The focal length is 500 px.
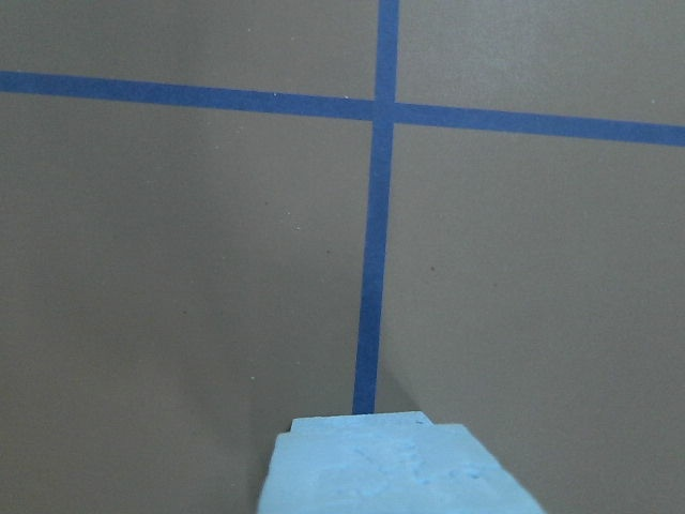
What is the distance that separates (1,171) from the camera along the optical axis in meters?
0.225

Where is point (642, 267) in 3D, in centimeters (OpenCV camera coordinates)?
(14.1, 0.4, 23.4)

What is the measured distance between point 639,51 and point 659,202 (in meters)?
0.074

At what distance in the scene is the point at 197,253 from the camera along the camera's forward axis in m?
0.227

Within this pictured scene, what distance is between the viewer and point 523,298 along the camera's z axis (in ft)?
0.757

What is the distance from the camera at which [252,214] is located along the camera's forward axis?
228 mm

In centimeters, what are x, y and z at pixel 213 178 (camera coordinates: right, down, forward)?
(-5.9, -3.7, 22.9)

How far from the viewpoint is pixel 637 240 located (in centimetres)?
23.4

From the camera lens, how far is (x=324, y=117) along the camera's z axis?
23.2 centimetres

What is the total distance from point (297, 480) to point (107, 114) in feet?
0.603

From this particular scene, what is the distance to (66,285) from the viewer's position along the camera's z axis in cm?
22.4

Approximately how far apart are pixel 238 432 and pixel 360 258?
0.095 m

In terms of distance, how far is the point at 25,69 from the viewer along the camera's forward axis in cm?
22.9

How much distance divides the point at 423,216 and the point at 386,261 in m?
0.027

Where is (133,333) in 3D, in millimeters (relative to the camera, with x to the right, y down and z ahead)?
(-94, 33, 223)

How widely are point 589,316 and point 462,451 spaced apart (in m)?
0.112

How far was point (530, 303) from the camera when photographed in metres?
0.231

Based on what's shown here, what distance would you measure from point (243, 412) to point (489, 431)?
0.368 feet
